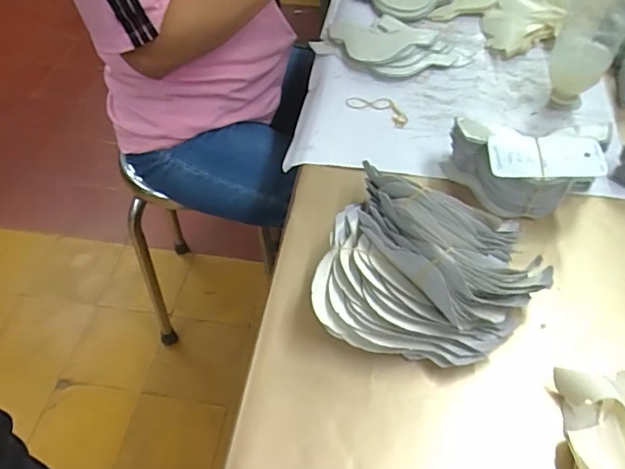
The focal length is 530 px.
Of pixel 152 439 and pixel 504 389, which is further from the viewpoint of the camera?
pixel 152 439

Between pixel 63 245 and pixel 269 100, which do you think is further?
pixel 63 245

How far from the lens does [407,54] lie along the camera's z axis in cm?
66.5

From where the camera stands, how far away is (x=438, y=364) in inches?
16.93

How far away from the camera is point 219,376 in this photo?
115.4 centimetres

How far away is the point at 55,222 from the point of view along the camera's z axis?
1.588m

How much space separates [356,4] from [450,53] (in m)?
0.169

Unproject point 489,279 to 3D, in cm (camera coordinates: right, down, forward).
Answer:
(14.3, 3.6, 42.7)

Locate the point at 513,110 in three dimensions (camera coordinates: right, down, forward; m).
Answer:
(0.238, -0.147, 0.625)

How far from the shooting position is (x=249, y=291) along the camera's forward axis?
1270mm

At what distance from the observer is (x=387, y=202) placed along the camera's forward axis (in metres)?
0.462

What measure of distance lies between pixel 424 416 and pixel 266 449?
125 mm

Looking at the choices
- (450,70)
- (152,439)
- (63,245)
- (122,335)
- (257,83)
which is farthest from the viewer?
(63,245)

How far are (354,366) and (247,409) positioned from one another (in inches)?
3.70

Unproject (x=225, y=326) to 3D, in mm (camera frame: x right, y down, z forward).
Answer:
(-203, 214, 1226)

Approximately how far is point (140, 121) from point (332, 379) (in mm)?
498

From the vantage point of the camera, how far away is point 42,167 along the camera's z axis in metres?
1.610

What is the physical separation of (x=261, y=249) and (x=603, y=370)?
3.065ft

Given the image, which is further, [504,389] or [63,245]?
[63,245]

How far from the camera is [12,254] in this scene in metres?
1.364

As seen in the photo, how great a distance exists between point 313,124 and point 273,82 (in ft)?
0.651

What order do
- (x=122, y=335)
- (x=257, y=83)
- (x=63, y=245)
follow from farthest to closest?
(x=63, y=245)
(x=122, y=335)
(x=257, y=83)

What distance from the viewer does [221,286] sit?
129.0 cm
